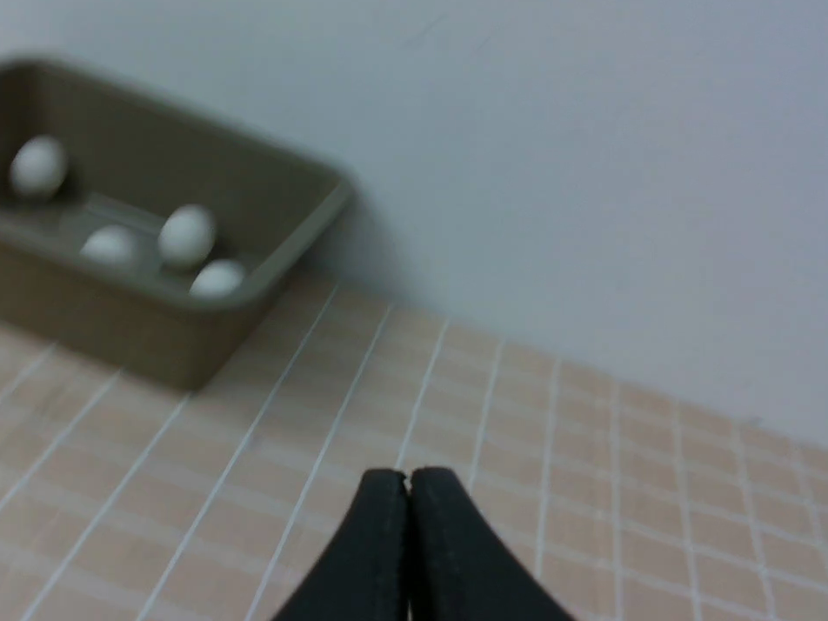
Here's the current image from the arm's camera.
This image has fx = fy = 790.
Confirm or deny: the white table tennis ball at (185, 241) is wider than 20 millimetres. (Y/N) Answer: Y
